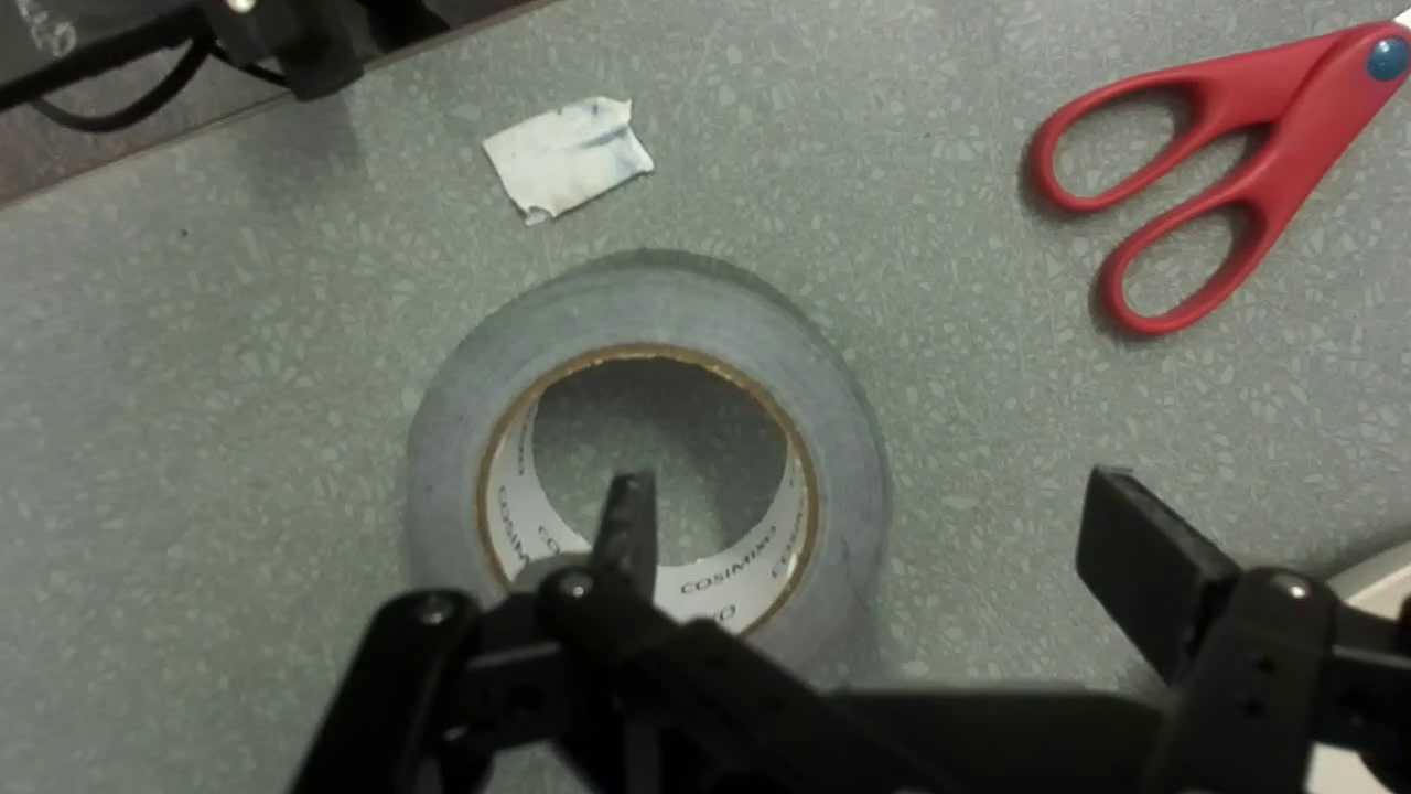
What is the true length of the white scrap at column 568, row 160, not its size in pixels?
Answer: approx. 4 cm
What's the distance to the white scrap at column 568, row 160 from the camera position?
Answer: approx. 22 cm
